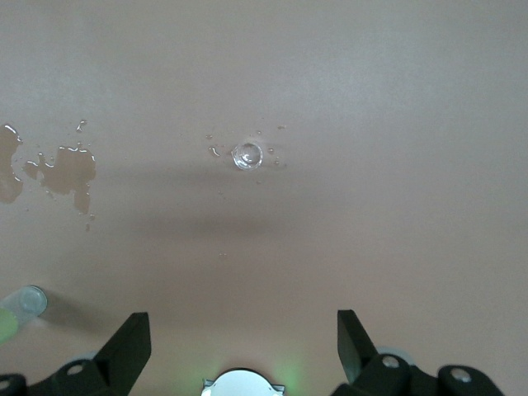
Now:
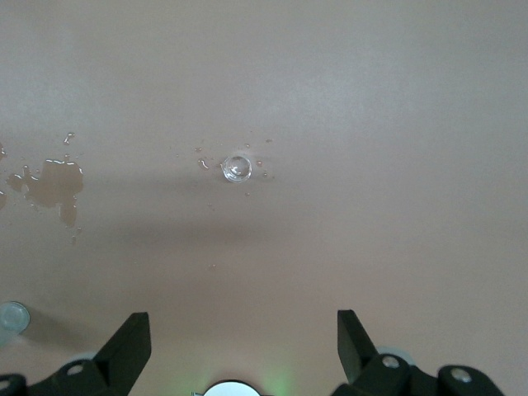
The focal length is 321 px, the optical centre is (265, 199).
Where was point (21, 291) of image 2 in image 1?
[38, 276]
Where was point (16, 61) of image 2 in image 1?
[30, 48]
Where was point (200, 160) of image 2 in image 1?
[211, 147]
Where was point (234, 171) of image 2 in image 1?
[245, 158]
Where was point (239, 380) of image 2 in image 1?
[250, 369]
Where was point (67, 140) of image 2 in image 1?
[79, 127]
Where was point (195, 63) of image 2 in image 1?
[206, 48]
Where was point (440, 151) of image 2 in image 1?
[462, 138]
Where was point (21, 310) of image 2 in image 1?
[38, 294]
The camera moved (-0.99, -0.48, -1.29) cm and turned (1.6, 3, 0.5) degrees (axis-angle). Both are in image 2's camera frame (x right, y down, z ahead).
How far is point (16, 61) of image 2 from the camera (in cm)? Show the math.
In image 1: (30, 48)
Lens distortion: small
Corrected for the turn = (30, 48) rotated by (-1.6, -3, -0.5) degrees = (5, 55)
Shift in x = 5 - 16 = -11 px
Pixels from centre = 5 - 265 = -260 px
Depth = (focal length * move right - pixels from centre * move ahead) / shift = (321 * (-0.99) - (-260) * (-1.29)) / (-11) = (-317.79 - 335.4) / (-11) = -653.19 / (-11) = 59.4 cm
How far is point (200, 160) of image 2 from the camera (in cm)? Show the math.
In image 1: (211, 147)
Lens distortion: small
Corrected for the turn = (211, 147) rotated by (-1.6, -3, -0.5) degrees = (193, 156)
Shift in x = 193 - 200 = -7 px, too small to triangulate
Depth by eye ~ 61.9 cm
